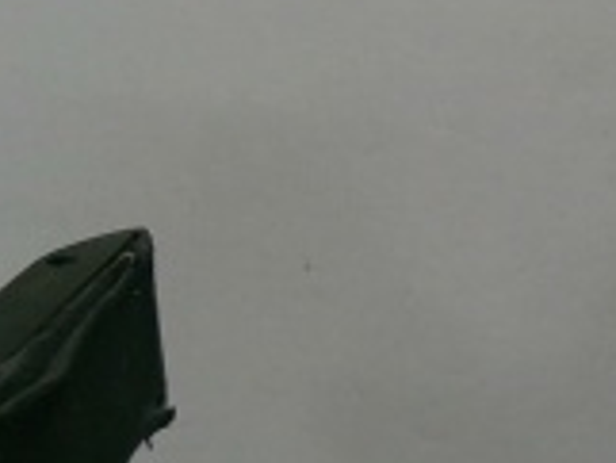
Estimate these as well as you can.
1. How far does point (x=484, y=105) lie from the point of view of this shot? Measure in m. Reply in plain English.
Relative to the camera, point (x=484, y=105) sits at a depth of 0.178 m.
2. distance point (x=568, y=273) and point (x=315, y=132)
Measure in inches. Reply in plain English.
The direct distance between point (x=568, y=273) and point (x=315, y=132) works out to 2.3 in.
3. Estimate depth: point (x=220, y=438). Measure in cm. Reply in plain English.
The range from the camera to point (x=220, y=438) is 13.9 cm.
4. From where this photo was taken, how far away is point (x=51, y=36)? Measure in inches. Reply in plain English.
In this image, the depth of point (x=51, y=36) is roughly 7.4 in.
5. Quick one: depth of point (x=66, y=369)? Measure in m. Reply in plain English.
In camera coordinates, point (x=66, y=369) has a depth of 0.075 m.
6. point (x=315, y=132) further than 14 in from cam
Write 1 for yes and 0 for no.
0
